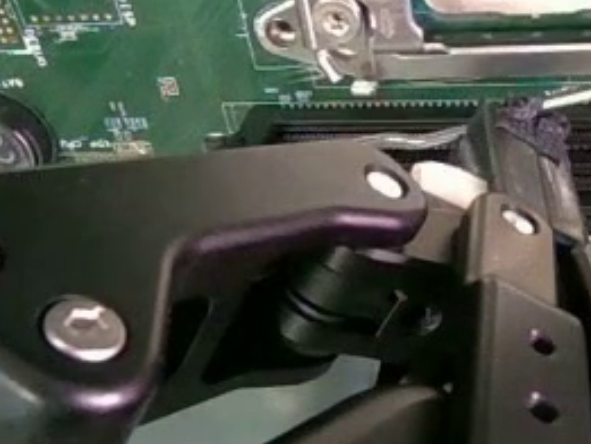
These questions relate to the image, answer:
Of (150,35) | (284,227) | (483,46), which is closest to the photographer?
(284,227)

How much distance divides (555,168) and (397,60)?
0.125ft

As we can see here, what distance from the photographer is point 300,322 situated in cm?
11.0

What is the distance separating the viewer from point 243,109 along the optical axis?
0.588 feet

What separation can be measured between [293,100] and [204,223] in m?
0.09

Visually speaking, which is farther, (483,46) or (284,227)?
(483,46)

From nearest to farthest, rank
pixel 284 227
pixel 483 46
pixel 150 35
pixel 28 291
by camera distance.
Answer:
1. pixel 28 291
2. pixel 284 227
3. pixel 483 46
4. pixel 150 35

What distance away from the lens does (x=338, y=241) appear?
104mm

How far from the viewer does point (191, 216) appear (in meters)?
0.09

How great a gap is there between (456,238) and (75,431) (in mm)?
59

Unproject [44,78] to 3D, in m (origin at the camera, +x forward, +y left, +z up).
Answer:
(0.187, 0.049, 0.029)

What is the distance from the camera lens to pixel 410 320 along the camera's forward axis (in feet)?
0.37

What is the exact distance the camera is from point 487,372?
0.275 ft

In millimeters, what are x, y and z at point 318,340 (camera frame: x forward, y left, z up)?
(111, -3, -15)

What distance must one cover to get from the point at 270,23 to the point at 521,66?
0.152 feet

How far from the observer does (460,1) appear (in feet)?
0.47

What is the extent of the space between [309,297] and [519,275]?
0.03 m

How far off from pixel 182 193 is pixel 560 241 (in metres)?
0.05

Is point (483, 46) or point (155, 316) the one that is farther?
point (483, 46)

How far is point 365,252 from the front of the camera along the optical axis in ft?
0.35

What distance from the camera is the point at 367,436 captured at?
0.08 m

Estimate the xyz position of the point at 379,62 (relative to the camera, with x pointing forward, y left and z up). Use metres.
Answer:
(0.160, -0.015, 0.029)

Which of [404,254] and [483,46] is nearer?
[404,254]
